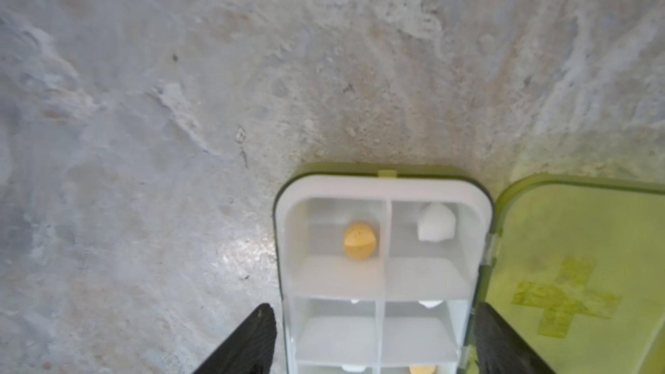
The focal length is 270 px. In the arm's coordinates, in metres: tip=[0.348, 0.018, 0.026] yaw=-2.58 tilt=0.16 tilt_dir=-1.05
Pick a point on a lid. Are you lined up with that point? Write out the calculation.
Lid: pixel (618, 260)
Going straight down, the gripper lands at: (371, 315)
Offset right in the image ≈ 0.099 m
Offset up in the image ≈ 0.011 m
Image right, in the arm's axes = (cos(yaw), sin(yaw)) = (cos(-2.58), sin(-2.58)) = (-0.846, -0.533)
Image up, in the arm's axes = (-sin(yaw), cos(yaw)) = (0.533, -0.846)
Move = offset right * image right + offset up * image up = 0.099 * (-0.846, -0.533) + 0.011 * (0.533, -0.846) = (-0.078, -0.062) m
Target = tip + move = (0.348, 0.018) + (-0.078, -0.062) = (0.270, -0.044) m
Length of the move = sqrt((-0.078)^2 + (-0.062)^2) = 0.100 m
Lined up (within 0.02 m)? 0.100 >= 0.02, so no
